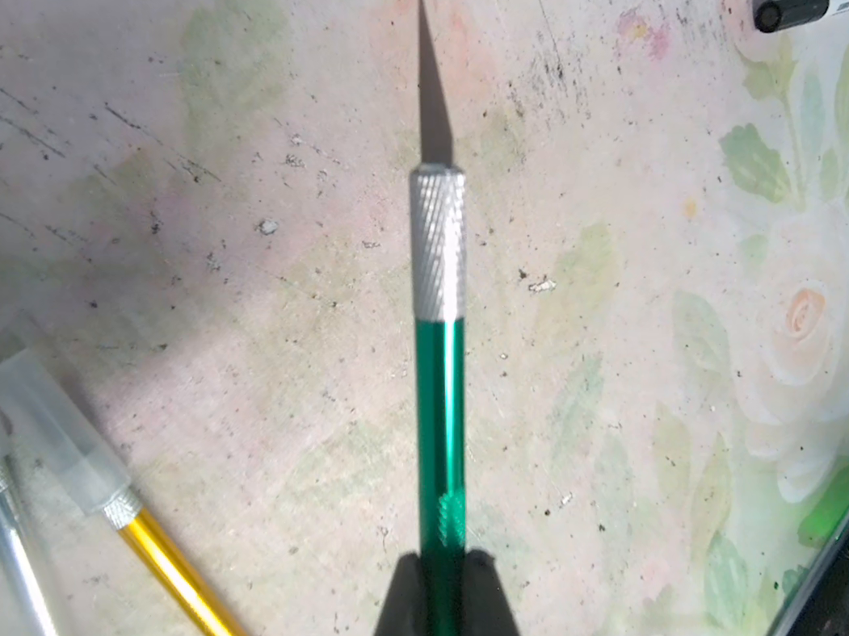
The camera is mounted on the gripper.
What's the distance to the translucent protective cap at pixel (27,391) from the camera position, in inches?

5.0

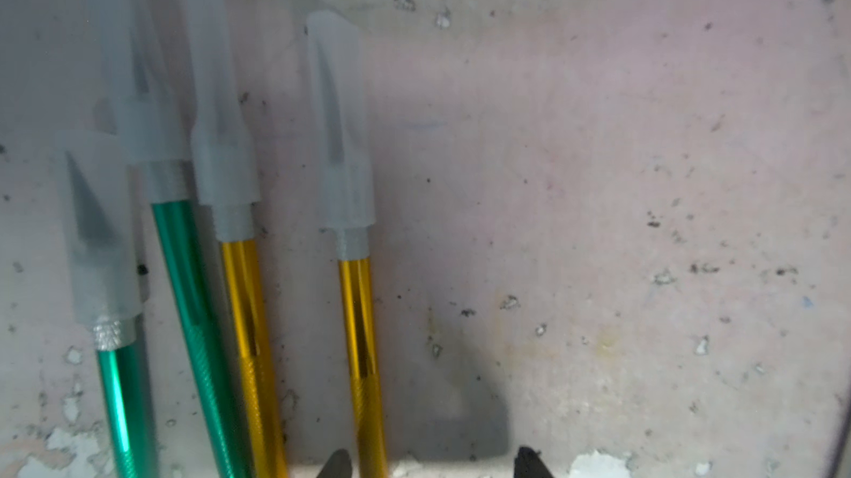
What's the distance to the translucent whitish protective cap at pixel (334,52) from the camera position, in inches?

3.1

